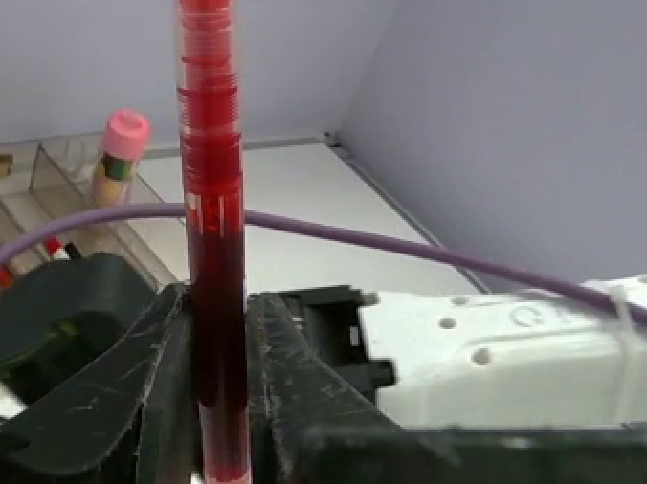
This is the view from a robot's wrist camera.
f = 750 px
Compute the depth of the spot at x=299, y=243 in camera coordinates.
89.7 centimetres.

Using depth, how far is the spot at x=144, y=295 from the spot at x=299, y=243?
59.5 centimetres.

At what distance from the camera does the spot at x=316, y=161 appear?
107.2 centimetres.

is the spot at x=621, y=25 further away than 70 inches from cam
No.

